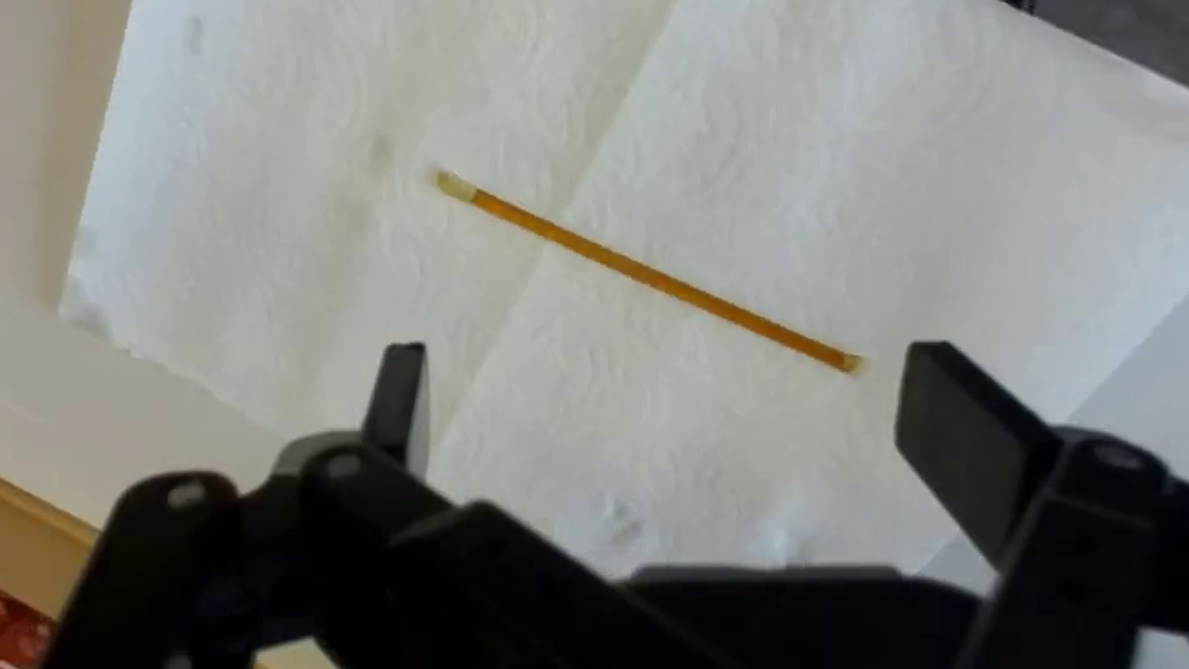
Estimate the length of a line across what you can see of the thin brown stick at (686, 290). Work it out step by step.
True size ≈ 16.5 cm
Edge pixels: (436, 179), (859, 368)
Apparent size = √((859 - 436)² + (368 - 179)²) = 463 px
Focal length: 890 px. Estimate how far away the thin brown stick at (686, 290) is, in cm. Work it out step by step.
Distance = focal length × true size / apparent size = 890 × 16.5 / 463 = 31.7 cm
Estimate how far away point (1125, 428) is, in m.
0.293
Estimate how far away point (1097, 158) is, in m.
0.268
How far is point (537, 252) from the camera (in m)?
0.328
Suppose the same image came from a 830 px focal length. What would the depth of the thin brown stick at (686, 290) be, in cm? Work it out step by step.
Distance = focal length × true size / apparent size = 830 × 16.5 / 463 = 29.6 cm
